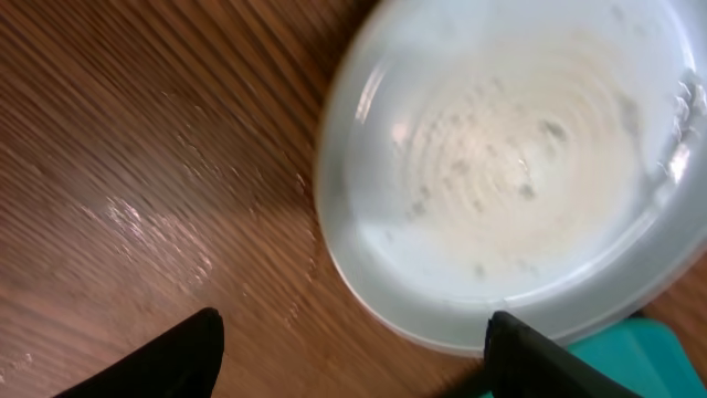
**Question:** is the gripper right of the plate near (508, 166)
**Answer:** No

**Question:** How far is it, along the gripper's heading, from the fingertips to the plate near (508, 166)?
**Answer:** Around 8.6 cm

